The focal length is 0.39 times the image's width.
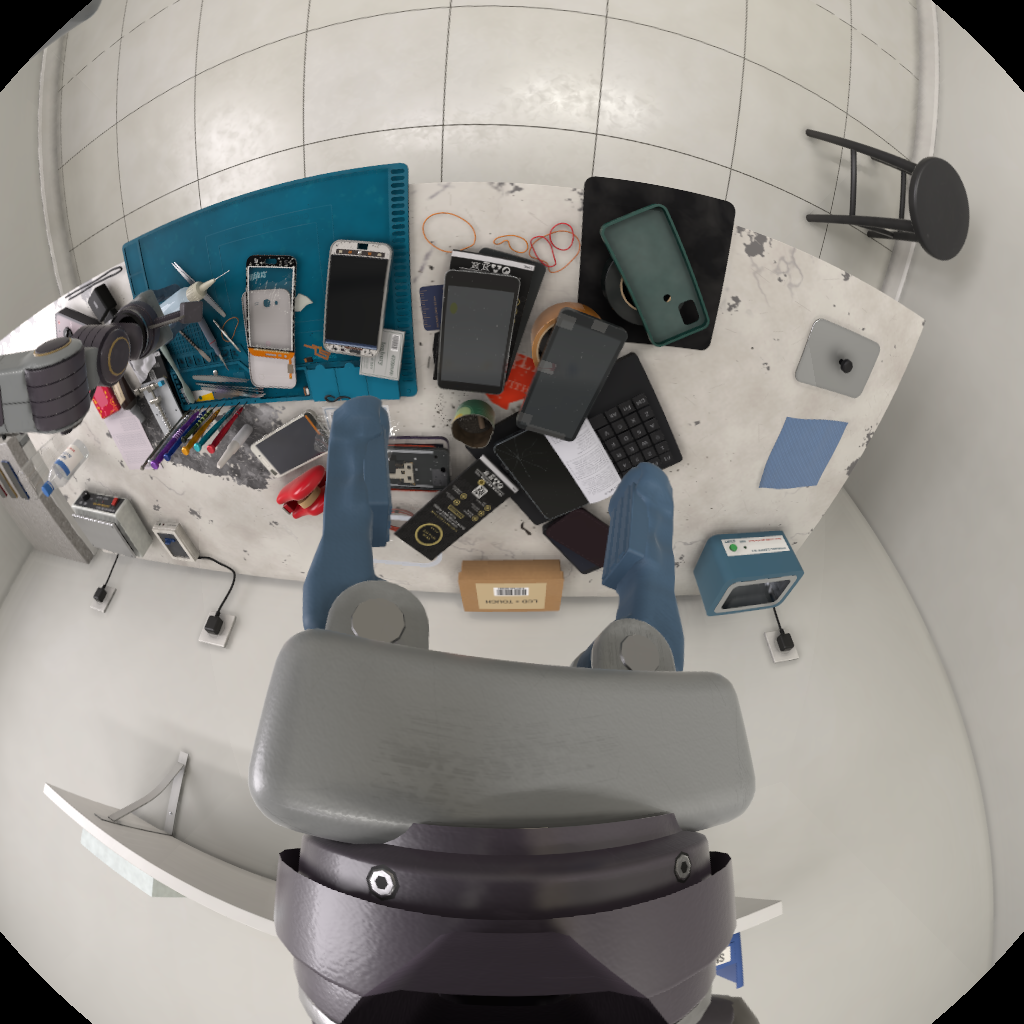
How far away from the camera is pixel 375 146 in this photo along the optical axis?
72.0 centimetres

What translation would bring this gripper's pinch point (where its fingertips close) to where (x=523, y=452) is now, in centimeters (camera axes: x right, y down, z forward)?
(1.7, -6.5, 42.5)

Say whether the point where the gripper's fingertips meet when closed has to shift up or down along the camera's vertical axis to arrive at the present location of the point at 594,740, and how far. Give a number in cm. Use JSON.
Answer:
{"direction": "down", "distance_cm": 4.7}

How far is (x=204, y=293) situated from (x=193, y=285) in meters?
0.02

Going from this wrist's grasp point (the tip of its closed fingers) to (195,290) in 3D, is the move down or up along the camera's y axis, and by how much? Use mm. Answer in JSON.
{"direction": "up", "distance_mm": 259}

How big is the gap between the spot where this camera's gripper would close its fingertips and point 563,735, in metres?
0.09

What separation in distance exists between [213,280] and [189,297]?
0.139 ft

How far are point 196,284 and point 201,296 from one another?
0.060 feet

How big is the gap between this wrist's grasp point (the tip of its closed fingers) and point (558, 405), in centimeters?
35.4

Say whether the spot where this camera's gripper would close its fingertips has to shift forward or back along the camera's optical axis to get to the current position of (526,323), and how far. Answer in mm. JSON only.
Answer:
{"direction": "forward", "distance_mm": 308}

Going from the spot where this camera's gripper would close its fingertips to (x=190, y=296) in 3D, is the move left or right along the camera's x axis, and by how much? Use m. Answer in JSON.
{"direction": "left", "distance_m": 0.404}

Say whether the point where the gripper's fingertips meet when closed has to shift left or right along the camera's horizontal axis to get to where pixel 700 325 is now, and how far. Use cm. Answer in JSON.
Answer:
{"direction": "right", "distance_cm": 22.4}

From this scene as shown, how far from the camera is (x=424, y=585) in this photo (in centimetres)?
81.1

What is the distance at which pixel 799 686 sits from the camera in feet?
2.26

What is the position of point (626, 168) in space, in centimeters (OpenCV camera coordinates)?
(31.4, -94.3, 77.7)

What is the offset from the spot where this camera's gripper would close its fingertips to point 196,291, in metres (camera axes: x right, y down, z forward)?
(-0.392, -0.257, 0.211)

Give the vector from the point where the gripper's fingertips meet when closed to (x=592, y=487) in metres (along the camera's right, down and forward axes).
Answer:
(0.122, -0.019, 0.466)

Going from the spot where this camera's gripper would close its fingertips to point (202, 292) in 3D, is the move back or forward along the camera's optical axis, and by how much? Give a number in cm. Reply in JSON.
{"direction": "forward", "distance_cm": 22.0}

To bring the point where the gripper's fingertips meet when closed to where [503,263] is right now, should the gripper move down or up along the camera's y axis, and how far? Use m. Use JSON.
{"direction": "up", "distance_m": 0.252}

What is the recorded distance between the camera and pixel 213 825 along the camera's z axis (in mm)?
420
